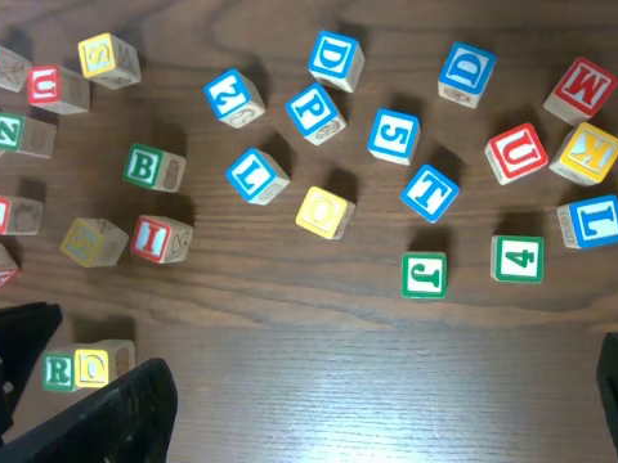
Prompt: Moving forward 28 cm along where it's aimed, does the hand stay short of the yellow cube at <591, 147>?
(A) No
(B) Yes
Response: A

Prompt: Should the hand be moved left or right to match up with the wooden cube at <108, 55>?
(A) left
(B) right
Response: A

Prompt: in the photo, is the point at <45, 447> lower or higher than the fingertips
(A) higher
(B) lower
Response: B

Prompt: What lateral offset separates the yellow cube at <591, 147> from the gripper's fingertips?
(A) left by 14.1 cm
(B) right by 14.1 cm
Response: B

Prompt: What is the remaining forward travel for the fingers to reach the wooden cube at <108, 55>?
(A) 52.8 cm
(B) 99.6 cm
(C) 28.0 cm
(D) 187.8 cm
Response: C

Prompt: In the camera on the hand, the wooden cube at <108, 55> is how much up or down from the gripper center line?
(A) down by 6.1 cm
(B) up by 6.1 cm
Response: B

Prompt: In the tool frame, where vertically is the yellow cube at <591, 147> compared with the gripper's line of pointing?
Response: up by 0.8 cm

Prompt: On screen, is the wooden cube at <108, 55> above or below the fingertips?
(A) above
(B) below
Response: A

